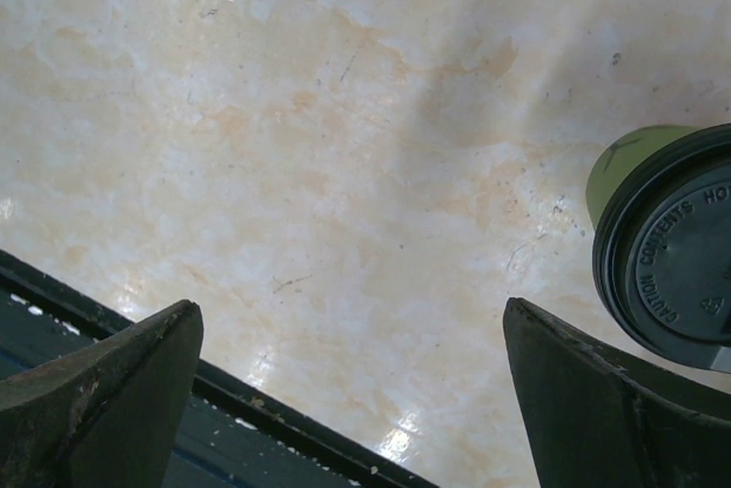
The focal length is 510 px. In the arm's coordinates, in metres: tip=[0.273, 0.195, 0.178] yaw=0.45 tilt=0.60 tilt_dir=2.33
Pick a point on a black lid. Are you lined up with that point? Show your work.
Black lid: pixel (730, 240)
Where the gripper would land if lowered straight down: (413, 192)
Offset right in the picture ≈ 0.117 m
Offset up in the picture ≈ 0.016 m (as if seen from straight overhead; perspective puts the point's pixel below the landing spot)
Picture right, in the arm's axes = (cos(yaw), sin(yaw)) = (cos(0.45), sin(0.45)) = (0.900, 0.435)
Picture up, in the arm's axes = (-sin(yaw), cos(yaw)) = (-0.435, 0.900)
Move = offset right * picture right + offset up * picture up = 0.117 * (0.900, 0.435) + 0.016 * (-0.435, 0.900) = (0.098, 0.065) m
Target = tip + move = (0.273, 0.195) + (0.098, 0.065) = (0.371, 0.260) m
Distance to move = sqrt(0.098^2 + 0.065^2) = 0.118 m
Lined up (within 0.02 m)? 0.118 >= 0.02, so no
